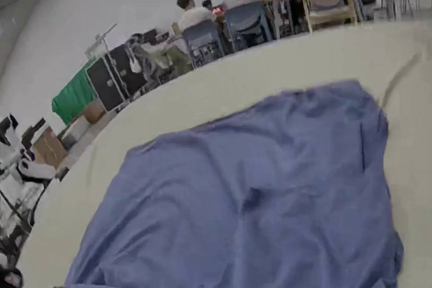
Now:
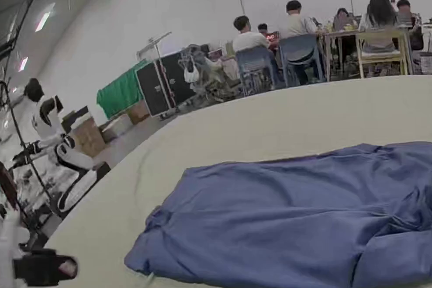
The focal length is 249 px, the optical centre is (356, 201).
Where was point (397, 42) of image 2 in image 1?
out of view
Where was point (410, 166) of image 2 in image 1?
[326, 102]
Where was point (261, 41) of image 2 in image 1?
[207, 15]
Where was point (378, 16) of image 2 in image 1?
out of view
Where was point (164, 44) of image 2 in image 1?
[110, 38]
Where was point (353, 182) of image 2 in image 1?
[271, 128]
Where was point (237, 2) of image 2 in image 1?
out of view
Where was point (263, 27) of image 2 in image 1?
[207, 2]
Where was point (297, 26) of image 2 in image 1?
out of view
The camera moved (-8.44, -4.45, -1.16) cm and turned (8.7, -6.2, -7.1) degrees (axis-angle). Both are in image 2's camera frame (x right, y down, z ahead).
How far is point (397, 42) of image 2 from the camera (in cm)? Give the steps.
Same point in image 1: out of view, so can't triangulate
Estimated depth ≈ 263.4 cm
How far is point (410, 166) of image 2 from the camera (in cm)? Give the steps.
Same point in image 1: (326, 102)
Lens distortion: too large to triangulate
Estimated depth ≈ 43.9 cm
